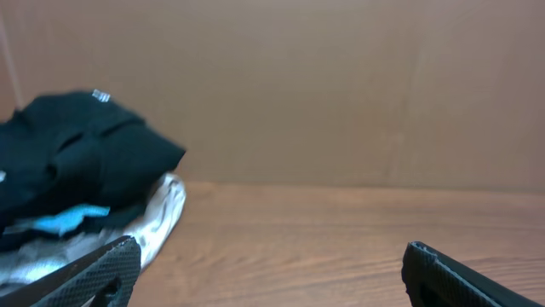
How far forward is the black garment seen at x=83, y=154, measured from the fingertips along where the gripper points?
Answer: approx. 209mm
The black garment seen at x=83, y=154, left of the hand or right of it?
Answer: left
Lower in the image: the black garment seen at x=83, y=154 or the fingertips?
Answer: the fingertips
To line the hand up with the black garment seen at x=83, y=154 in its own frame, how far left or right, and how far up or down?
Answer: left by 216mm, down by 66mm
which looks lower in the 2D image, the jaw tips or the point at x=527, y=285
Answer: the point at x=527, y=285
